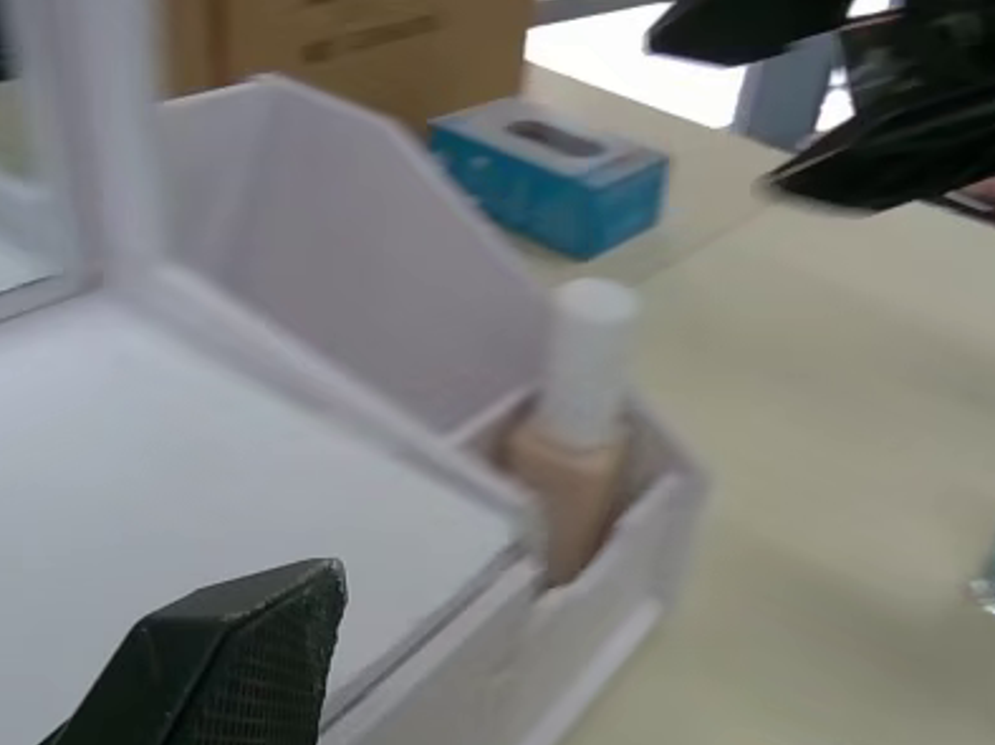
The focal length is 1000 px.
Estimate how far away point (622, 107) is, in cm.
79.0
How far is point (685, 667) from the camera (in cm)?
33.4
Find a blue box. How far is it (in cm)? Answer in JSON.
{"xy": [541, 165], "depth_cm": 54.5}
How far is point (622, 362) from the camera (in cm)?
28.0
